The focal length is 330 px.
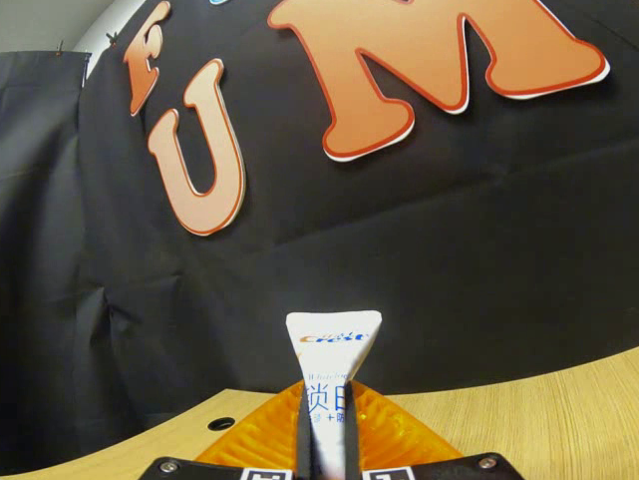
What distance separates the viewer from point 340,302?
17.06 inches

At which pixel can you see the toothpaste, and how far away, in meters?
(328,395), 0.119 meters

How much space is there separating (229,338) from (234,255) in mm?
205

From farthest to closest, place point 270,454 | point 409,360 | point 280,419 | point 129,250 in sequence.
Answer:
point 129,250
point 409,360
point 280,419
point 270,454

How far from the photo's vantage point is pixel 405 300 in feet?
1.25

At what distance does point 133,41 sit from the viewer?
2.150ft

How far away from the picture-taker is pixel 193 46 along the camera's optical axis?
0.50m

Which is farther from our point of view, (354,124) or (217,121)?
(217,121)

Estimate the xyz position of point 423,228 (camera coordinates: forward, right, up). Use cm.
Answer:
(34.9, 11.8, 1.6)

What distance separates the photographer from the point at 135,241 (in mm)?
702

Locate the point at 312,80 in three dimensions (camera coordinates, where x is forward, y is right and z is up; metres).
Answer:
(0.376, -0.010, 0.240)

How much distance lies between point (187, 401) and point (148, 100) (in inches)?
33.80

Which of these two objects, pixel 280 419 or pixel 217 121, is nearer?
pixel 280 419

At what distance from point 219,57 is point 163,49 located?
26.0cm

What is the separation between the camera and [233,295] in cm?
55.0

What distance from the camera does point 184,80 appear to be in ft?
1.72

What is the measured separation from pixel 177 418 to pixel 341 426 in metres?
0.65

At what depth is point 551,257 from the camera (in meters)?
0.28
